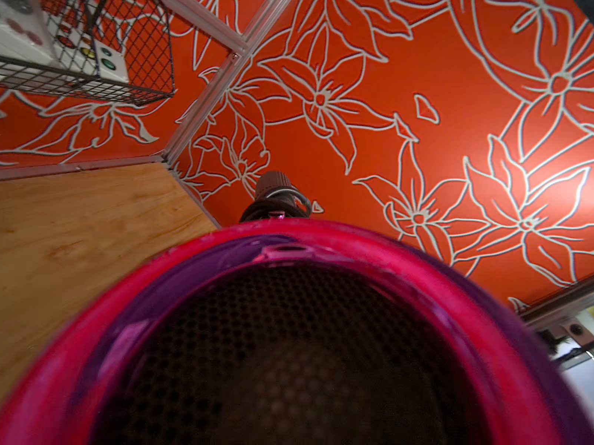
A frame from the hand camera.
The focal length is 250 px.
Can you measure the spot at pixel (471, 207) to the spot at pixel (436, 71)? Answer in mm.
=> 330 mm
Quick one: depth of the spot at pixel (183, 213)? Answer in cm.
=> 69 cm
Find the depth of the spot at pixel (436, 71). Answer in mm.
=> 591 mm
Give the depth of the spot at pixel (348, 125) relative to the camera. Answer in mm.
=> 670 mm
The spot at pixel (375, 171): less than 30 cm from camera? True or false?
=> false
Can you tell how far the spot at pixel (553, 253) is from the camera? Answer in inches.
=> 25 in
